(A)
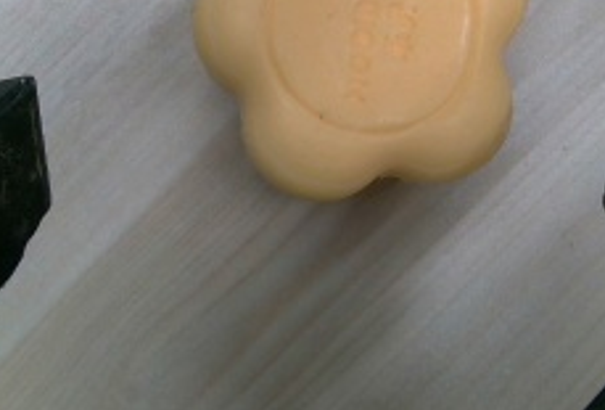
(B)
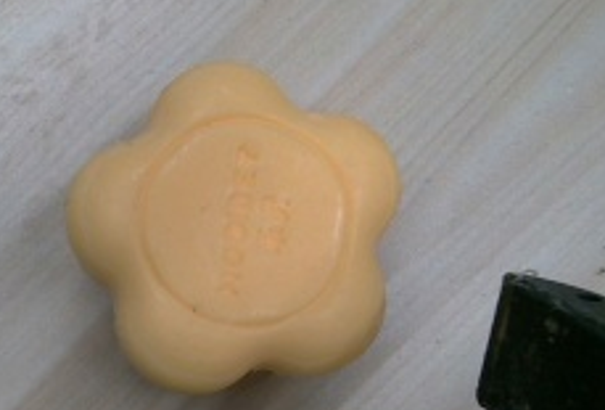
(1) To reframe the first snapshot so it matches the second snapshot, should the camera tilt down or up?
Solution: Up
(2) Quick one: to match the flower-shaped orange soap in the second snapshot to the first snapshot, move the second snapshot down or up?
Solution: Up
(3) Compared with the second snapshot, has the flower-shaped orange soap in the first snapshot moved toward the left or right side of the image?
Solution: Right
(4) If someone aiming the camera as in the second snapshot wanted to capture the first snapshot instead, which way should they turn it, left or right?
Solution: Left
